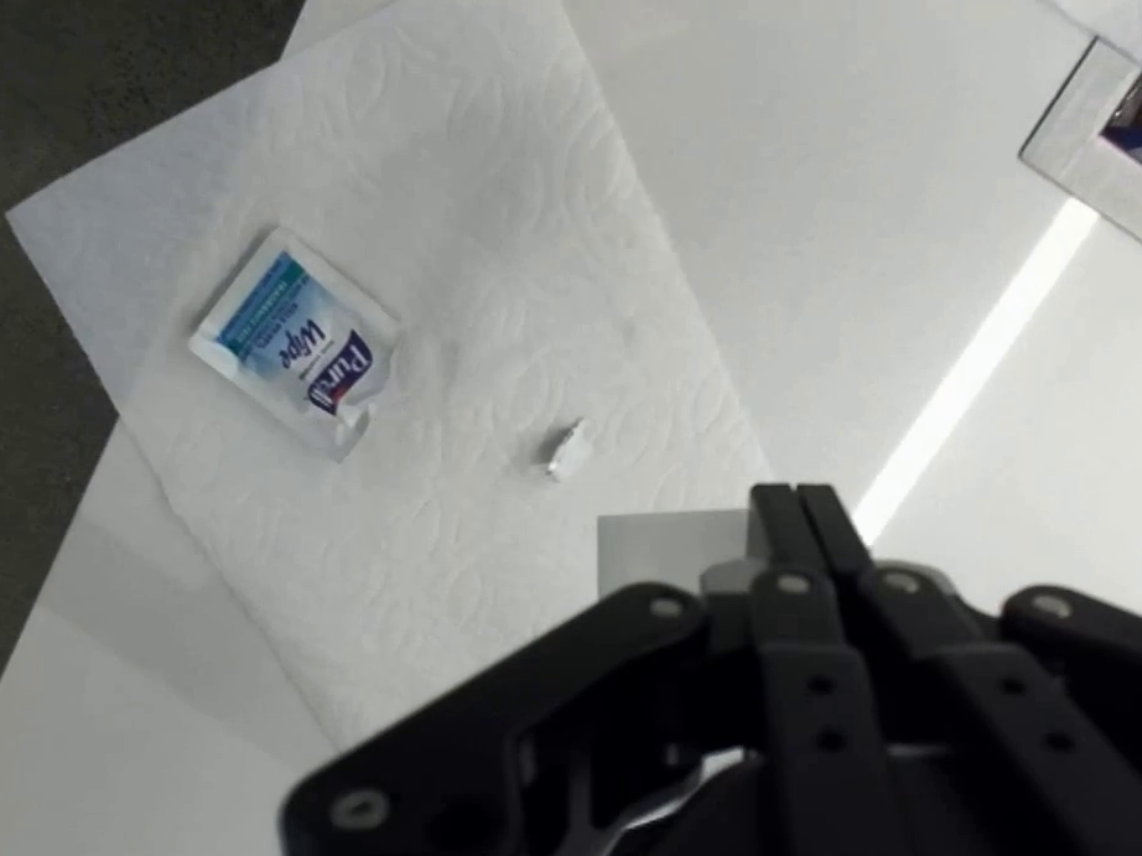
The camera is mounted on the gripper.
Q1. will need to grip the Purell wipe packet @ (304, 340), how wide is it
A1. 55mm

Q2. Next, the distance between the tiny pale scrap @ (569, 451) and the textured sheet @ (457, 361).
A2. 46mm

